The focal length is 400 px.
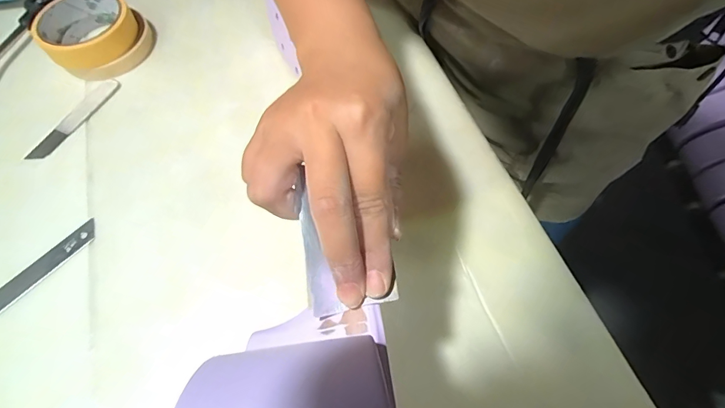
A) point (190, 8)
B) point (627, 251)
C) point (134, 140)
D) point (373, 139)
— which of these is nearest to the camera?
point (373, 139)

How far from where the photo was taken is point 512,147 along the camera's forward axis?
0.46 m

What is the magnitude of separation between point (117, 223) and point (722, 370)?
3.924ft

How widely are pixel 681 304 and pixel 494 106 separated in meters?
0.87

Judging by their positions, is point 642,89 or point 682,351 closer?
point 642,89

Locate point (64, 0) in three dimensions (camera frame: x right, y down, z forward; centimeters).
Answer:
(-29.7, -20.3, 37.9)

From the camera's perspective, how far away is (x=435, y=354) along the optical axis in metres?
0.26

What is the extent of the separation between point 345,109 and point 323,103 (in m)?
0.01

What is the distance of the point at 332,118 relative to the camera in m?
0.18

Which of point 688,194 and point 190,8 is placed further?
point 688,194

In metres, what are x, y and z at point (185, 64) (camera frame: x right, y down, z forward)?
(-0.181, -0.143, 0.395)

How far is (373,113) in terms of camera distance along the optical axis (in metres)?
0.18

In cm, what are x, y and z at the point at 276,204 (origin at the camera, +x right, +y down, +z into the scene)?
(-3.9, 0.0, 17.8)

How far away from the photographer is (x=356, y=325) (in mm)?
181

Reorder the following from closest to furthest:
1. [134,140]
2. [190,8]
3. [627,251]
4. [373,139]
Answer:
1. [373,139]
2. [134,140]
3. [190,8]
4. [627,251]

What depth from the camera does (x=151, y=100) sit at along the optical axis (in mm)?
369

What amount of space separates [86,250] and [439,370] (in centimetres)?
28.0

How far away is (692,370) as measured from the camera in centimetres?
93.4

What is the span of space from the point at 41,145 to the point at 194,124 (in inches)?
5.33

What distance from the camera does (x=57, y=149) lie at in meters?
0.34

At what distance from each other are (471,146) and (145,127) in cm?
29.4

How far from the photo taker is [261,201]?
6.89 inches

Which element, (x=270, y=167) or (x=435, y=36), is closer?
(x=270, y=167)
